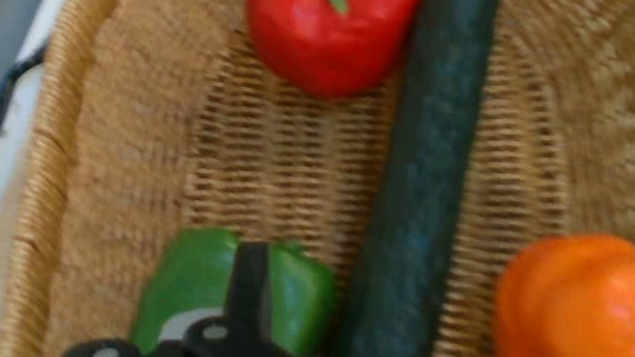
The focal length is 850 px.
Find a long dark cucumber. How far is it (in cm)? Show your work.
Pixel: (387, 335)
Edge pixels: (401, 94), (478, 109)
Size in the image = √((478 − 401)² + (109 − 94)²) = 78 px
Physical size ≈ 3.1 cm
Depth = focal length × physical size ÷ size in the image = 850 × 3.1 ÷ 78 = 33.8 cm
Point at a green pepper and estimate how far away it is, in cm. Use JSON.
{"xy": [185, 293], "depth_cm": 29.9}
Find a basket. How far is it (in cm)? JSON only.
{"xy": [166, 132], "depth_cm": 39.0}
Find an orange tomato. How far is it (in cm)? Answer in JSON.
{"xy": [574, 336], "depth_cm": 27.6}
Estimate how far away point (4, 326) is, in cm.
29.8
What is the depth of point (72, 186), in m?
0.341
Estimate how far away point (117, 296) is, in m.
0.349
